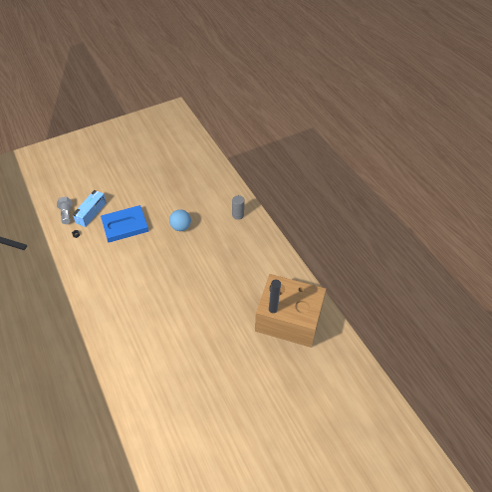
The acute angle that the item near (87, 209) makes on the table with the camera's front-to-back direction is 24 degrees.
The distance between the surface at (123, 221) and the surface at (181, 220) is 12 cm.
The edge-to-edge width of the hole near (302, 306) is 2 cm.
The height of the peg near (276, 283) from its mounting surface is 7 cm.
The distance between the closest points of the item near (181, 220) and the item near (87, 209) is 14 cm.
